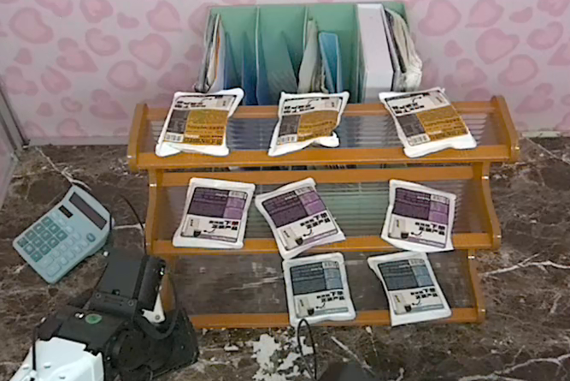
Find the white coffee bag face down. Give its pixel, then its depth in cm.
(199, 122), 81.9 cm
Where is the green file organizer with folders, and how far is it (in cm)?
(366, 52), 98.0 cm
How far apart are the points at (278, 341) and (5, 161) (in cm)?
67.2
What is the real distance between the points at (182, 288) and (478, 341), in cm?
47.1
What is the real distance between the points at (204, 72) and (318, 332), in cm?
43.0
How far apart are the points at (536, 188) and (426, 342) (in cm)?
38.8
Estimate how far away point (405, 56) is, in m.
0.980
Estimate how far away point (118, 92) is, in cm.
118.8
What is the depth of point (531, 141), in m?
1.240
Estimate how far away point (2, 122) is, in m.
1.213
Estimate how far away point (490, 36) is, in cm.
111.4
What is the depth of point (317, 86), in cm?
98.1
